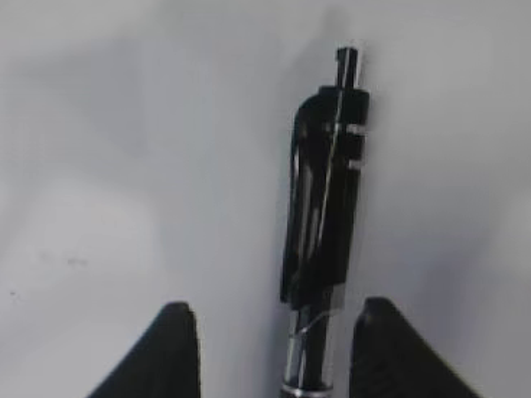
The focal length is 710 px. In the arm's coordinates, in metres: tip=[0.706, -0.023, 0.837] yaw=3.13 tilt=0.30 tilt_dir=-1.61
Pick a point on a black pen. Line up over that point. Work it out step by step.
Black pen: at (328, 136)
Where the gripper would land: (266, 259)
Gap right in the picture ~ 0.013 m
Gap up in the picture ~ 0.029 m
Picture right, in the arm's axes = (cos(yaw), sin(yaw)) = (cos(3.13), sin(3.13)) = (-1.000, 0.012)
Picture up, in the arm's axes = (-sin(yaw), cos(yaw)) = (-0.012, -1.000)
Move = gap right * picture right + gap up * picture up = 0.013 * (-1.000, 0.012) + 0.029 * (-0.012, -1.000) = (-0.013, -0.029) m
Goal = tip + move = (0.706, -0.023) + (-0.013, -0.029) = (0.693, -0.052) m
Distance to move = sqrt((-0.013)**2 + (-0.029)**2) = 0.032 m
Lined up to begin with (within 0.02 m)? 0.032 >= 0.02, so no
